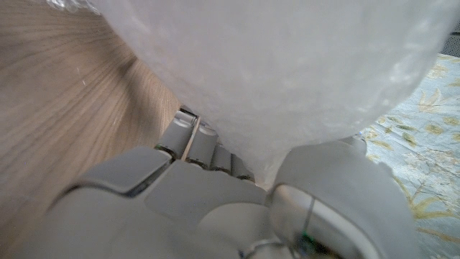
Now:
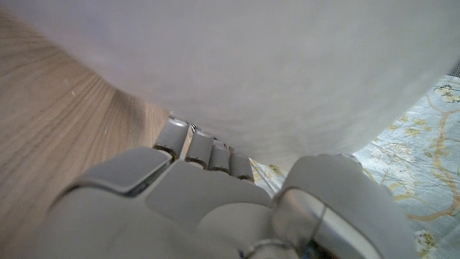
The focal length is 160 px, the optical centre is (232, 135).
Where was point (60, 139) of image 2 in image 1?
[64, 131]
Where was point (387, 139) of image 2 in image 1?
[427, 145]
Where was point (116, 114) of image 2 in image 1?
[128, 103]
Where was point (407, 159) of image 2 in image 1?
[453, 171]
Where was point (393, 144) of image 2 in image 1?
[435, 151]
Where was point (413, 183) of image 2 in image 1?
[457, 199]
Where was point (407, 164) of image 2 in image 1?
[452, 176]
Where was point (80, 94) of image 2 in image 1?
[91, 83]
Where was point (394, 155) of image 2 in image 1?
[436, 164]
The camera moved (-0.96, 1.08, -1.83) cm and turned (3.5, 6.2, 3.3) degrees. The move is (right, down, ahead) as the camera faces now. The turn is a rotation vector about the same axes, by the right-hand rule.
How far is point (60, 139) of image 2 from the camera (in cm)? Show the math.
Match in image 1: (64, 131)
Lens distortion: small
Corrected for the turn = (64, 131) rotated by (-3.5, -6.2, -3.3) degrees = (23, 152)
Shift in x = 23 − 60 = -37 px
Pixels from centre = 23 − 232 = -209 px
Depth = (focal length × move right − pixels from centre × move ahead) ÷ shift = (160 × (-0.96) − (-209) × (-1.83)) ÷ (-37) = (-153.6 − 382.47) ÷ (-37) = -536.07 ÷ (-37) = 14.5 cm
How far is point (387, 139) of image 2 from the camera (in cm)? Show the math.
Match in image 1: (427, 145)
Lens distortion: small
Corrected for the turn = (427, 145) rotated by (-3.5, -6.2, -3.3) degrees = (390, 144)
Shift in y = 144 − 139 = 5 px, too small to triangulate
Estimated depth ≈ 48.6 cm
